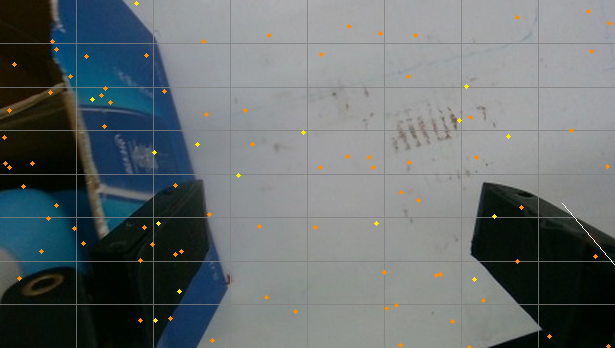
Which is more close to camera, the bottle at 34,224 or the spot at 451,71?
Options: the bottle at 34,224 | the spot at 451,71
the bottle at 34,224

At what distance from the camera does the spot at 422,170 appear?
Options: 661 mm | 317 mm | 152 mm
317 mm

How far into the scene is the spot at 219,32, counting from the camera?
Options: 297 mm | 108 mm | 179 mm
297 mm

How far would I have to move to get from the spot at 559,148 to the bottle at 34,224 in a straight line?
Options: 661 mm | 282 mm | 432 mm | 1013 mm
432 mm

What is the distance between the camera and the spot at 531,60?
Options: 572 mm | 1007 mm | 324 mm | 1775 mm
324 mm

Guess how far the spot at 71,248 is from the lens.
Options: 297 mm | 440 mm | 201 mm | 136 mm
136 mm

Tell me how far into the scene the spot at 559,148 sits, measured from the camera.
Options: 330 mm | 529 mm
330 mm

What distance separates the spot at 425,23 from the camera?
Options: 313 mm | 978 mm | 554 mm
313 mm

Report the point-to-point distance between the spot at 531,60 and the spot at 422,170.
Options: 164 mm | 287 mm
164 mm

